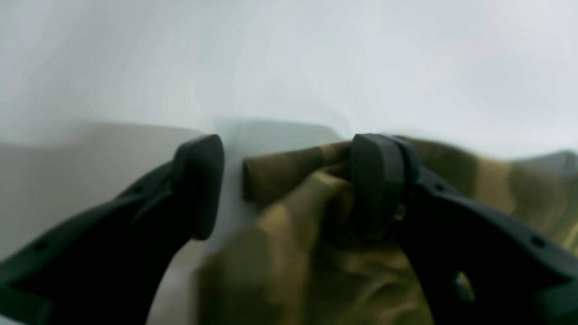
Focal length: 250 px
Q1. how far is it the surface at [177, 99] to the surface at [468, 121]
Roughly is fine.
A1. Around 6 inches.

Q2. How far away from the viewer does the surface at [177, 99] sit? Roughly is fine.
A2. 5 inches, roughly.

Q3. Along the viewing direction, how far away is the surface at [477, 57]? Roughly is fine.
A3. 5 inches.

